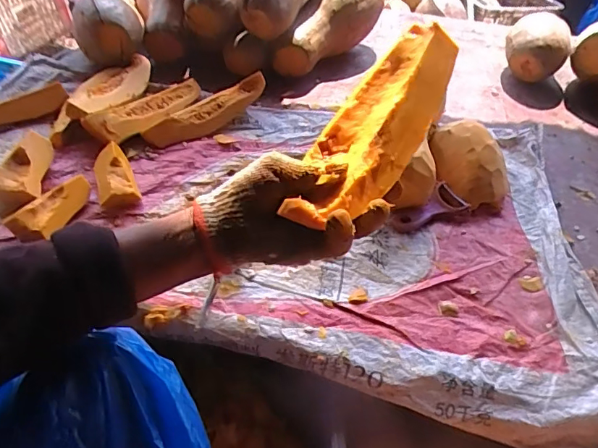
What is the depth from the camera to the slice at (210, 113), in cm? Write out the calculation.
Opposite edges: (147, 142), (265, 83)
True size across the view ≈ 23.0 cm
Size in the image = √((265 - 147)² + (142 - 83)²) = 132 px
Focal length ≈ 490 px
Distance = focal length × true size / size in the image = 490 × 23.0 / 132 = 85.4 cm
